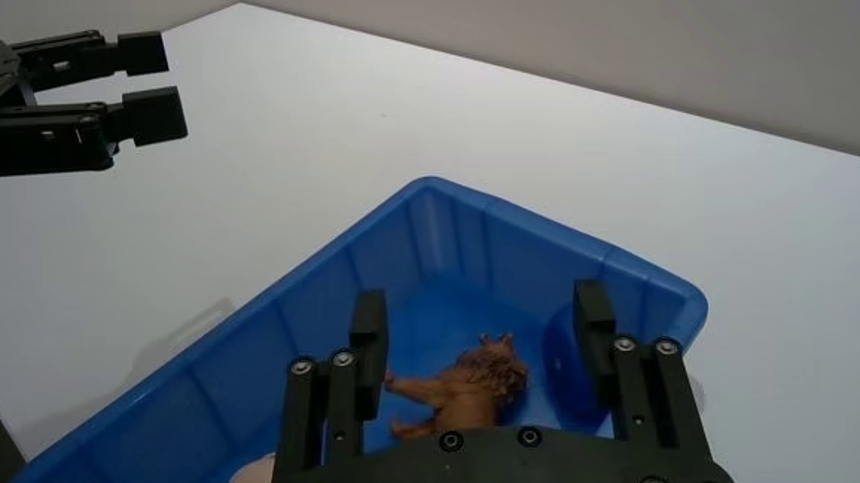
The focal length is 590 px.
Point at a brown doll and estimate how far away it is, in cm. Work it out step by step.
Location: (467, 394)
Opposite edges: (401, 394), (527, 374)
Size in the image = sqrt((527 - 401)^2 + (394 - 374)^2) = 128 px
True size ≈ 6.1 cm
Depth = focal length * true size / size in the image = 590 * 6.1 / 128 = 28.1 cm
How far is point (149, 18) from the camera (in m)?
0.817
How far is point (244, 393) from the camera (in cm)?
28.5
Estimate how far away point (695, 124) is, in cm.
50.2
